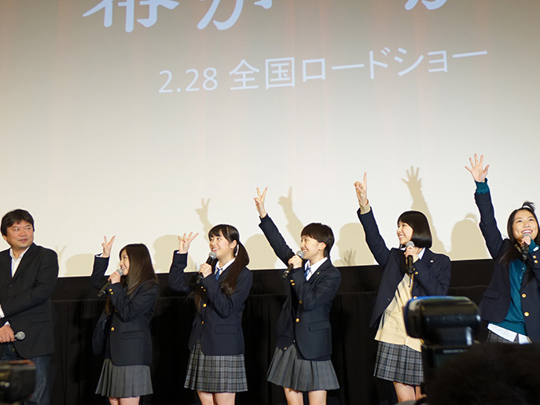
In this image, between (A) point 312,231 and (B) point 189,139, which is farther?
(B) point 189,139

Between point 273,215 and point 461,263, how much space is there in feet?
3.93

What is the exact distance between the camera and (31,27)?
3956 millimetres

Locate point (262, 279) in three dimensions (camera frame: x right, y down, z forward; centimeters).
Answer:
(-5, 49, 361)

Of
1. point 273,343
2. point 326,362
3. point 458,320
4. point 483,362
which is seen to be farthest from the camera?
point 273,343

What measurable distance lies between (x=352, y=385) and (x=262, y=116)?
5.86 ft

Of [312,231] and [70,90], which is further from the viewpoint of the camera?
[70,90]

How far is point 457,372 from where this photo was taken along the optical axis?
1.94 ft

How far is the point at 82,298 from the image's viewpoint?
3.70 m

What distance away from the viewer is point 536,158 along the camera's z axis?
343cm

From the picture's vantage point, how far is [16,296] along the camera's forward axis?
9.94 ft

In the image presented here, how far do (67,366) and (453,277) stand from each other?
2.51 meters

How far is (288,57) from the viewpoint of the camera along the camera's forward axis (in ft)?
12.2

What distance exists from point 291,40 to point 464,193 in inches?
58.2

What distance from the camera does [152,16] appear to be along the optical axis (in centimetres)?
386

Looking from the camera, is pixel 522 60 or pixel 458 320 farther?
pixel 522 60

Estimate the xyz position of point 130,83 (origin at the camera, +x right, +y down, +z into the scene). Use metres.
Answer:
(-0.94, -0.80, 3.81)

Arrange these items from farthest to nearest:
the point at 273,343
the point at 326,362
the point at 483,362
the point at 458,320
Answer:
the point at 273,343 → the point at 326,362 → the point at 458,320 → the point at 483,362

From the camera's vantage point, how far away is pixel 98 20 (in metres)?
3.89

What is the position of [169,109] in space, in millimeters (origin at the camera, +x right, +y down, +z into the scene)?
(-669, -616, 3756)

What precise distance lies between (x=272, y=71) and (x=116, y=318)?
1.84 m

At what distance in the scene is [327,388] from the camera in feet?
9.38

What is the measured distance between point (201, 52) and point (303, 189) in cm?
116
